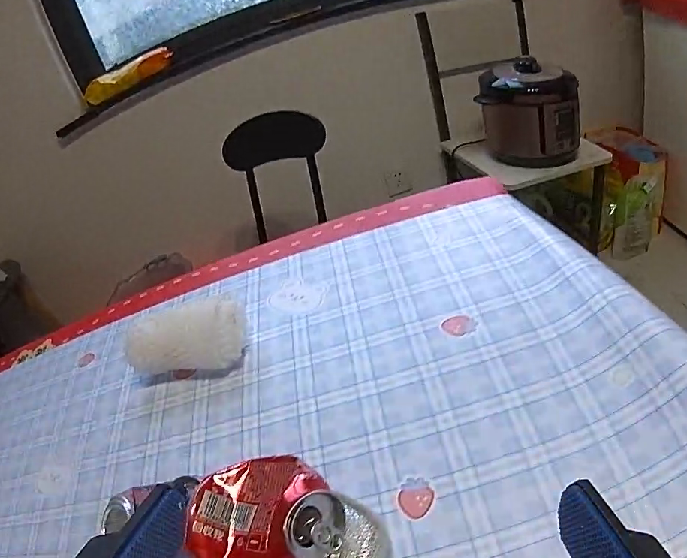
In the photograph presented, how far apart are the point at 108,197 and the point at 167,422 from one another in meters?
1.031

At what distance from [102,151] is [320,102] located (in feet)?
2.050

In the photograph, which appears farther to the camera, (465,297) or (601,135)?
(601,135)

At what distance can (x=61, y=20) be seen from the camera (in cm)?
97.5

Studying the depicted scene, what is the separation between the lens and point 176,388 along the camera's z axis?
0.426 m

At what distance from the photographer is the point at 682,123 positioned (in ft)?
3.909

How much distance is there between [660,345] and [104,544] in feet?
1.134

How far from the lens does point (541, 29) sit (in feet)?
4.171

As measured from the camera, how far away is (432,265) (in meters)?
0.456

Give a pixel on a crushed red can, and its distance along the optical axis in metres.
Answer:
[260,529], 0.225 metres

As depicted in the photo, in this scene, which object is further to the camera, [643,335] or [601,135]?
[601,135]

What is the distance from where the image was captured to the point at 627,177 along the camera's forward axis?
1320 millimetres

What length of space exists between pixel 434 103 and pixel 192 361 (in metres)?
1.199

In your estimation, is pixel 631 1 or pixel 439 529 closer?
pixel 439 529

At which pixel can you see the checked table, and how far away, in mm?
(519, 393), 314 mm

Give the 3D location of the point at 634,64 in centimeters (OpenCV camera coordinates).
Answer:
(107.5, -87.7, 137.8)

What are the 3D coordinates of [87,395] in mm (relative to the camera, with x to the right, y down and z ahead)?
(-296, 122, 461)

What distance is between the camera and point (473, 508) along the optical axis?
25.9 cm

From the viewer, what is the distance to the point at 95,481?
0.362m
